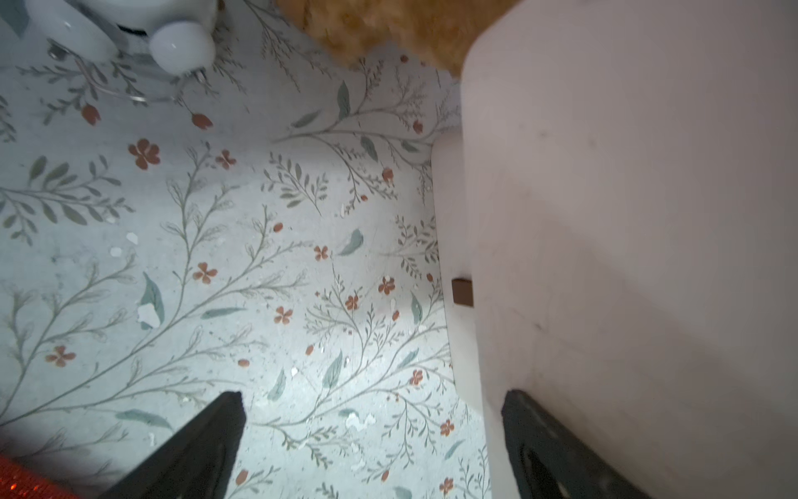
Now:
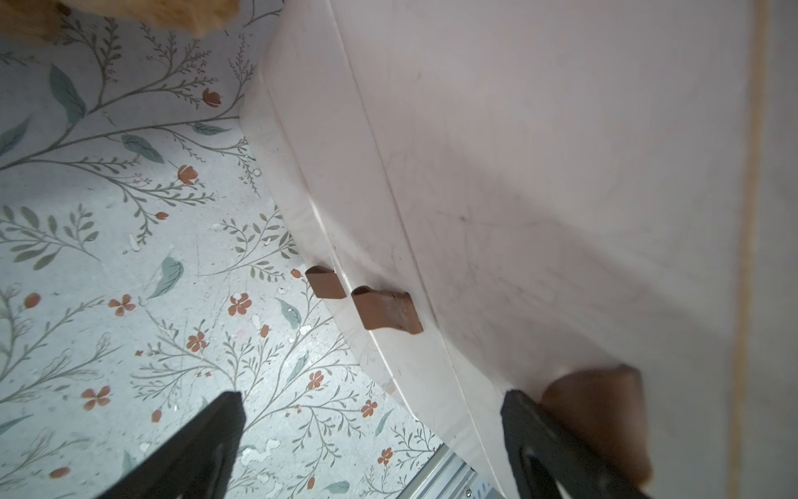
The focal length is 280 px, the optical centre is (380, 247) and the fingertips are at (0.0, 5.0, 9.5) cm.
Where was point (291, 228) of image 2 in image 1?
[438, 239]
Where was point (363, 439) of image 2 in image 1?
[434, 456]
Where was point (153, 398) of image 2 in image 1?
[313, 335]
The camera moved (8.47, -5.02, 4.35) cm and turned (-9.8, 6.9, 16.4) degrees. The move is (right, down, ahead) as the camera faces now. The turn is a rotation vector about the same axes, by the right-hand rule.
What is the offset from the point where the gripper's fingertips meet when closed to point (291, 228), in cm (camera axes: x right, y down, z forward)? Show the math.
Match in image 1: (438, 239)
Lens distortion: small
Corrected for the turn = (438, 239) rotated by (9.8, -6.9, -16.4) degrees = (393, 180)
Disparity in x = 393 - 291 = 102 px
Pixels from centre = 393 - 380 = 13 px
Depth = (focal length * move right - pixels from centre * move ahead) / disparity = (280 * 8.47 - 13 * 4.35) / 102 = (2371.6 - 56.55) / 102 = 2315.05 / 102 = 22.7 cm
Right of the camera: about -7.1 cm
Down from the camera: about -1.4 cm
Offset = (right, down, depth) - fingertips = (-7.1, -1.4, 22.7) - (0.0, 5.0, 9.5) = (-7.1, -6.4, 13.2) cm
Between the fingers? no
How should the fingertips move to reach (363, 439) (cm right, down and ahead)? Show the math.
Match in image 1: (434, 456)
Lens distortion: small
Corrected for the turn = (434, 456) rotated by (9.8, -6.9, -16.4) degrees = (440, 370)
Disparity in x = 440 - 363 = 77 px
Pixels from centre = 440 - 380 = 60 px
Depth = (focal length * move right - pixels from centre * move ahead) / disparity = (280 * 8.47 - 60 * 4.35) / 77 = (2371.6 - 261) / 77 = 2110.6 / 77 = 27.4 cm
Right of the camera: about -1.6 cm
Down from the camera: about 17.7 cm
Offset = (right, down, depth) - fingertips = (-1.6, 17.7, 27.4) - (0.0, 5.0, 9.5) = (-1.6, 12.7, 17.9) cm
Between the fingers? no
